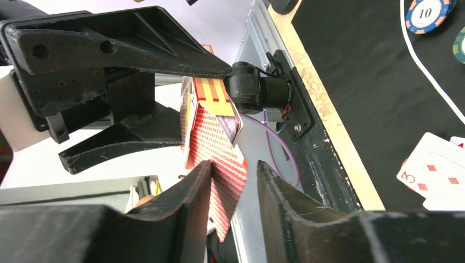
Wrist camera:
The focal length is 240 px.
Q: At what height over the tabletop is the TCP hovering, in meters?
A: Around 0.240 m.
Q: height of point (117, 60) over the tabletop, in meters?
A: Around 0.305 m.
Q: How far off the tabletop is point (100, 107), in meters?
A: Around 0.323 m.
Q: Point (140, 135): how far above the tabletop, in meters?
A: Around 0.292 m.
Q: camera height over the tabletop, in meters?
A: Around 0.295 m.
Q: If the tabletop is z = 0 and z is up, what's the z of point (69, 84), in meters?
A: Around 0.337 m.
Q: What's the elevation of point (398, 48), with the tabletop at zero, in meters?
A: Around 0.000 m.
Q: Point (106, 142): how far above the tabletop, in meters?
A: Around 0.318 m.
